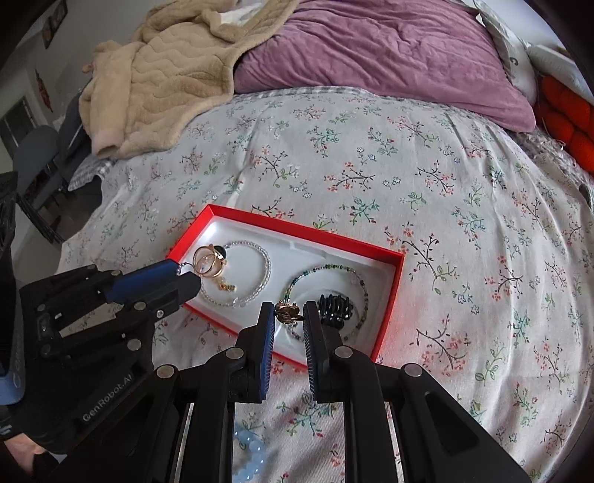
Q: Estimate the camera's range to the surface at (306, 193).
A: 26.8 cm.
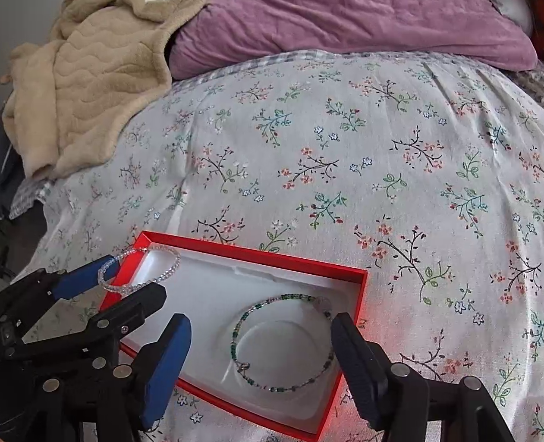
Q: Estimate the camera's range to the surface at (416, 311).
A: 15.9 cm.
